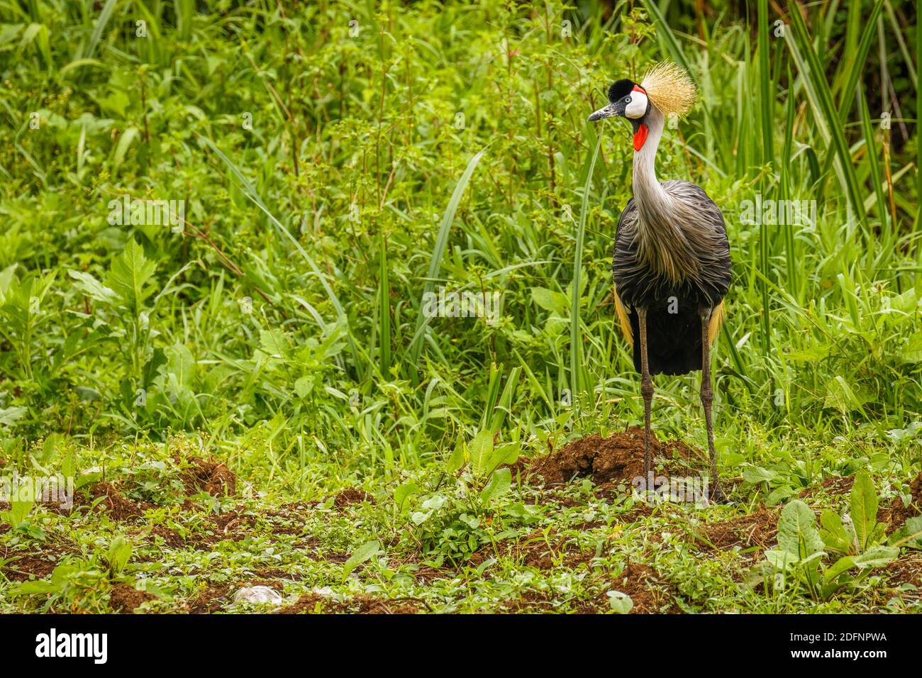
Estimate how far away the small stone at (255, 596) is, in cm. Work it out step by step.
Edge pixels: (234, 595), (281, 597)
Physical span ≈ 16.3 cm
Span in the image = √((281 − 234)² + (597 − 595)²) = 47 px
Focal length ≈ 2120 px
Distance = focal length × physical span / span in the image = 2120 × 16.3 / 47 = 735.2 cm
